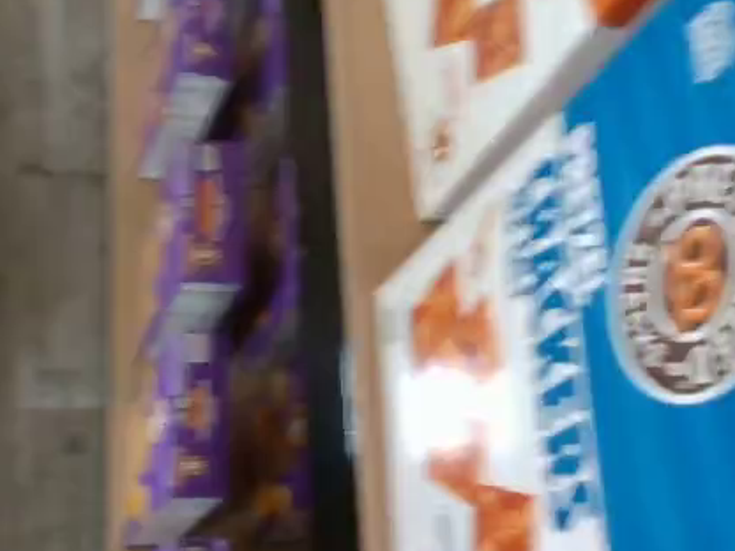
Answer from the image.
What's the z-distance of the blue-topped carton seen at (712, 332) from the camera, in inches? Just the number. 8.8
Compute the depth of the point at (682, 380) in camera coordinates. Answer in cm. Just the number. 23.0
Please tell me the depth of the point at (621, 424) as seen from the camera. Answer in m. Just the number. 0.248
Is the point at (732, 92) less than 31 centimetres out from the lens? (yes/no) Yes.
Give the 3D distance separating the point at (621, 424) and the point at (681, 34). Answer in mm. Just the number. 93
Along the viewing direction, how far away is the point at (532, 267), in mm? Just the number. 297
